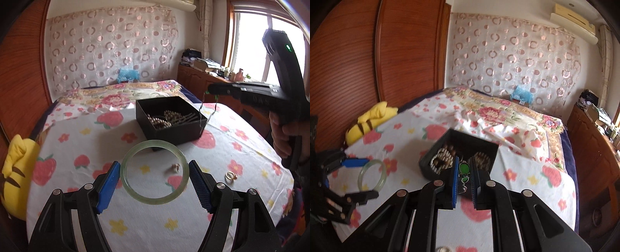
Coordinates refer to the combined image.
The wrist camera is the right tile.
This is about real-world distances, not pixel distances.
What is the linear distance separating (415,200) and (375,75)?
96.1 cm

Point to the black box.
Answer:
(458, 154)

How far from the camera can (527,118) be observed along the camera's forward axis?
1085mm

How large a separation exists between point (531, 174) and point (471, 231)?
0.204 meters

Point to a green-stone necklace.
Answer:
[464,168]

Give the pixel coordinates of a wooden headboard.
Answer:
[368,58]

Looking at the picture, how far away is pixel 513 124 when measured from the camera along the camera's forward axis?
0.977 m

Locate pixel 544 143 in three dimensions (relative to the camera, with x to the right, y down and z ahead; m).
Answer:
(0.641, 0.105, 0.799)

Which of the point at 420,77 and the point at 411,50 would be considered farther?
the point at 420,77

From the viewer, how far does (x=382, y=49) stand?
549mm

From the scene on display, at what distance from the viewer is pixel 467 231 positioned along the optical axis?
0.154 meters

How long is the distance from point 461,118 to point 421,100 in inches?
16.51

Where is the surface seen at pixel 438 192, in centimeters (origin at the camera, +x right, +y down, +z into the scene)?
(-1.8, 4.3, 7.4)

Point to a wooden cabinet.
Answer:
(597, 147)

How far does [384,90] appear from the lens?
2.441ft

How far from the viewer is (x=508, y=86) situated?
6.022 feet

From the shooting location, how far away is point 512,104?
1.269 meters

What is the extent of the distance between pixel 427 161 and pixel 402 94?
3.068 feet

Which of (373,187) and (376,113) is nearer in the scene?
(373,187)

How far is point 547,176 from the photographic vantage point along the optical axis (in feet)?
0.828

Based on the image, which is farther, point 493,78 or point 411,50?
point 493,78
